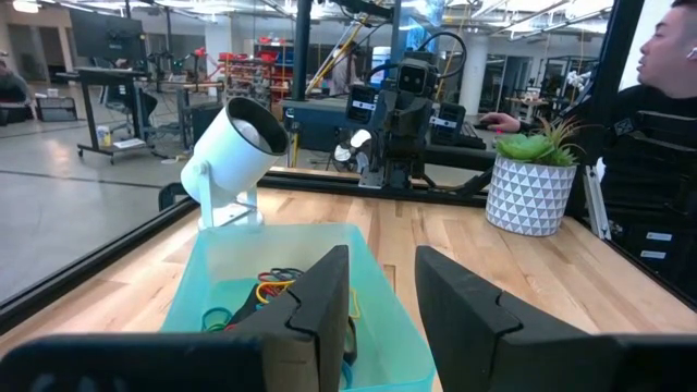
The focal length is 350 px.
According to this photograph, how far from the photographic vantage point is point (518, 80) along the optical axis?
3686mm

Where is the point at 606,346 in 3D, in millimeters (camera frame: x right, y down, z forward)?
(27, 16, 37)

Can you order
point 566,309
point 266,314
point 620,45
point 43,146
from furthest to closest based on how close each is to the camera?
1. point 43,146
2. point 620,45
3. point 566,309
4. point 266,314

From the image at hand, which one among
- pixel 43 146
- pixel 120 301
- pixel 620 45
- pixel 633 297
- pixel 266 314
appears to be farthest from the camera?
pixel 43 146

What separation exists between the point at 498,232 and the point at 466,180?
0.703 ft

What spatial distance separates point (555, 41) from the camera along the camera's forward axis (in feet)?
11.55

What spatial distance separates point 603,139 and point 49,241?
2.46 meters

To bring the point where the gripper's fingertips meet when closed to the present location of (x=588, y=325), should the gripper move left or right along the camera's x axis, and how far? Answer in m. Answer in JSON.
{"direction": "right", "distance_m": 0.244}

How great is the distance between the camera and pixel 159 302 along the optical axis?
14.81 inches

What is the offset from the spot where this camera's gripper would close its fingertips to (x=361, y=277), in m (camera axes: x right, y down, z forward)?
(0.000, 0.064, 0.270)

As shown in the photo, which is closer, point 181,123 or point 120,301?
point 120,301

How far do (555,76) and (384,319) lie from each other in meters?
4.08

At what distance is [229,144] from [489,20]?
3830mm

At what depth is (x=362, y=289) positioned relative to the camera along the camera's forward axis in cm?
37.1

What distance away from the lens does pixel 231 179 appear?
497mm

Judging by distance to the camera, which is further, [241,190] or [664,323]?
[241,190]

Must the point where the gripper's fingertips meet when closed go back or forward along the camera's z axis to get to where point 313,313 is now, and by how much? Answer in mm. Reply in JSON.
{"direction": "back", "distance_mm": 45}

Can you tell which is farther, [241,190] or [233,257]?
[241,190]

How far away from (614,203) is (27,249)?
8.093 ft

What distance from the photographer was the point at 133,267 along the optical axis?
1.404ft

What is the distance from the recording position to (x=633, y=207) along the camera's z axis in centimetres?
67.8

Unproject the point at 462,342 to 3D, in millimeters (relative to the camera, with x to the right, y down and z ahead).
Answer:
(23, 30, 72)

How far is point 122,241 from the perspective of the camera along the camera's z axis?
46.0 centimetres

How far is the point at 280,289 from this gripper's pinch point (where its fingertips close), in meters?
0.27

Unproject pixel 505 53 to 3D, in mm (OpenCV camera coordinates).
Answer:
(1597, -1506, 3625)

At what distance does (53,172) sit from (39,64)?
2.04 meters

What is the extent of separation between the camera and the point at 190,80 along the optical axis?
369.6 cm
